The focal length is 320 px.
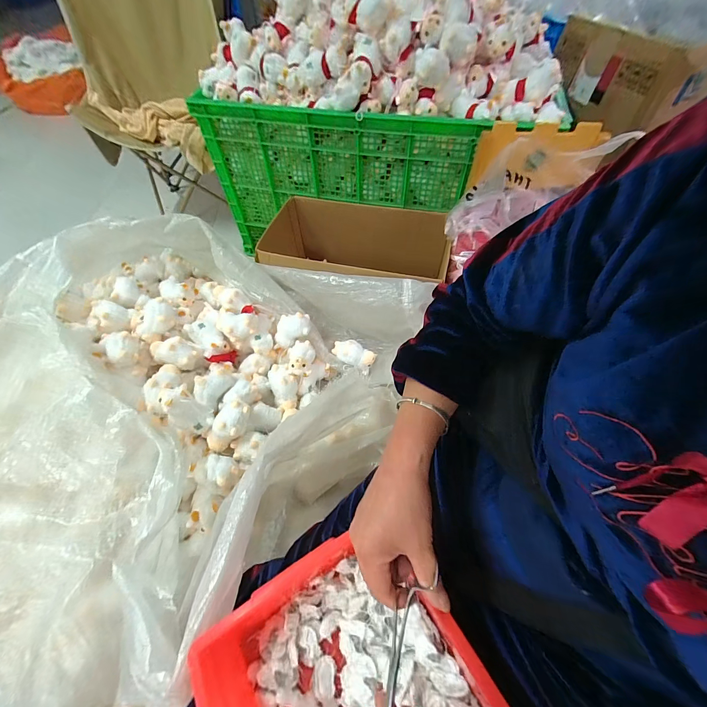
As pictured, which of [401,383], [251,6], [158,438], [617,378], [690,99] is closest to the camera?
[617,378]

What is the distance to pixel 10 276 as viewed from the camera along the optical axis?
82.0cm

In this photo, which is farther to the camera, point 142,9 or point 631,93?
point 142,9

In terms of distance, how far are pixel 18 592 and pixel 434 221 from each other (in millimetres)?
1191

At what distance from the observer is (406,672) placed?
344mm

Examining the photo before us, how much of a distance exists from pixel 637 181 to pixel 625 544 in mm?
240

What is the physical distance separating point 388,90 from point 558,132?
0.414 metres

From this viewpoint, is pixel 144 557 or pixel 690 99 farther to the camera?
pixel 690 99

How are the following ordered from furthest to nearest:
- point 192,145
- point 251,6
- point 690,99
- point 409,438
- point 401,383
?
point 251,6, point 192,145, point 690,99, point 401,383, point 409,438

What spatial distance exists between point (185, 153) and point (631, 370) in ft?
4.539

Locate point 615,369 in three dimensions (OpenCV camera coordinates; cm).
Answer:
(17.7, 1.1, 21.5)

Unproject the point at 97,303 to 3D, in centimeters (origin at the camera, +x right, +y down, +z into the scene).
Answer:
(-64.3, -12.4, 79.9)

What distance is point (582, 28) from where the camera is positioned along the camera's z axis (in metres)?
0.878

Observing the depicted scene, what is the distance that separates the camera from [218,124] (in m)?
0.907

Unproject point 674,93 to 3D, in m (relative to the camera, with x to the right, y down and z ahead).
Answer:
(0.803, -0.651, 0.797)

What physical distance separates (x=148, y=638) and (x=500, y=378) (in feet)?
1.601

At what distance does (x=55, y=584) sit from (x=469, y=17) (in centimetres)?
138.1

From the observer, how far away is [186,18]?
1.177 meters

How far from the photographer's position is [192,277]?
1.030 metres

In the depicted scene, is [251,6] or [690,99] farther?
[251,6]

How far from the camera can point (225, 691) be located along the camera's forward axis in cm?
31.9

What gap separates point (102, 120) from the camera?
108.5 cm

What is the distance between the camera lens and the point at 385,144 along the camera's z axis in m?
0.856
